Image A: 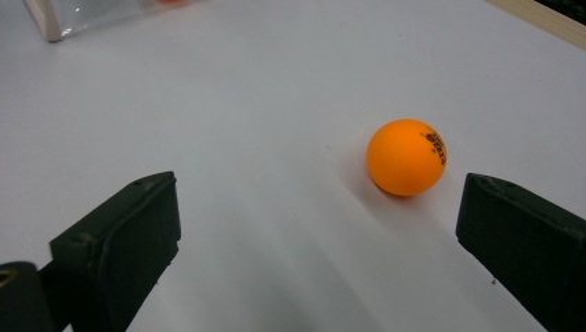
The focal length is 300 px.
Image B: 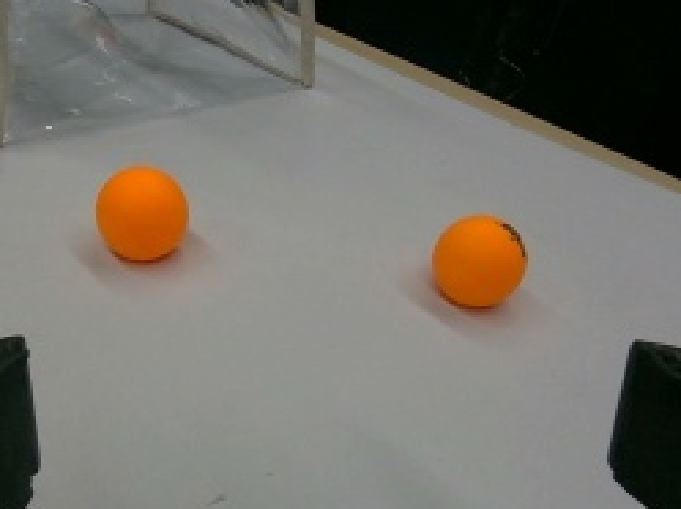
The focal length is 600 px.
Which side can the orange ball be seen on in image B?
left

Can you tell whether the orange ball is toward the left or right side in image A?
right

